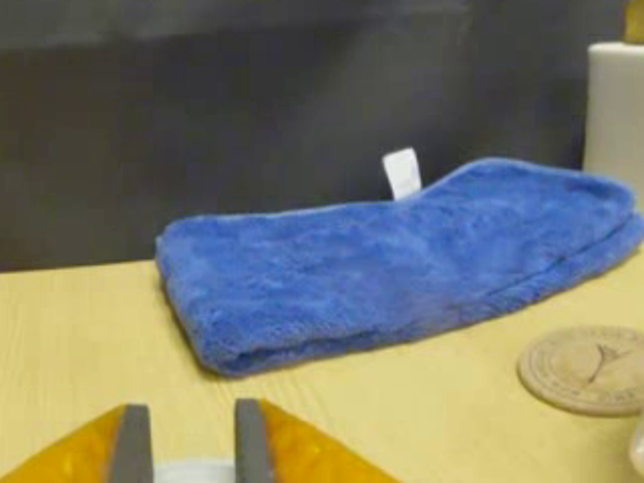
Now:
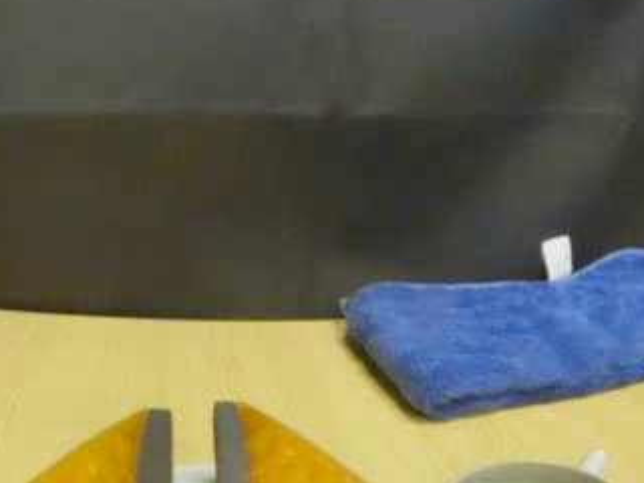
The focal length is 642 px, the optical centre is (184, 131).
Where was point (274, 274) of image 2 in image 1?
[80, 218]
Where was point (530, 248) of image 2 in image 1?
[370, 164]
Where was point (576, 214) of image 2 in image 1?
[421, 122]
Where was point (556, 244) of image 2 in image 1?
[399, 158]
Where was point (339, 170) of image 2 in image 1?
[131, 100]
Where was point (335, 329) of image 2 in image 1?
[147, 272]
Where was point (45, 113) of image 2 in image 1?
out of view
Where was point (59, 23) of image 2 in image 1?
out of view
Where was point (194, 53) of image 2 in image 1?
out of view
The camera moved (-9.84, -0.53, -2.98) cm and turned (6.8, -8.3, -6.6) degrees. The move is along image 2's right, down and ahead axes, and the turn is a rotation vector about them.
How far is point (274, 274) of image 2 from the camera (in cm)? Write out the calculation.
In image 1: (80, 218)
Lens distortion: too large to triangulate
Estimated depth ~ 53.0 cm
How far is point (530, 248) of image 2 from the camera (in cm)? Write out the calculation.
In image 1: (370, 164)
Lens distortion: too large to triangulate
Estimated depth ~ 54.1 cm
